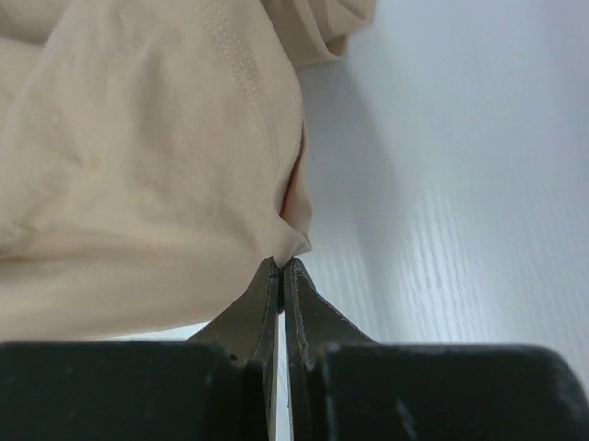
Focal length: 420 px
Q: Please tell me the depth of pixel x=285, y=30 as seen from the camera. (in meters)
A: 0.191 meters
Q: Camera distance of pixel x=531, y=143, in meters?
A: 0.189 meters
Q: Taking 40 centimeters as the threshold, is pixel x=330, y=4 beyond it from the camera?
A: no
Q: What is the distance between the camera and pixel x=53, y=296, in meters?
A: 0.225 meters
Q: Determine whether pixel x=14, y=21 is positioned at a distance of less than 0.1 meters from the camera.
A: no
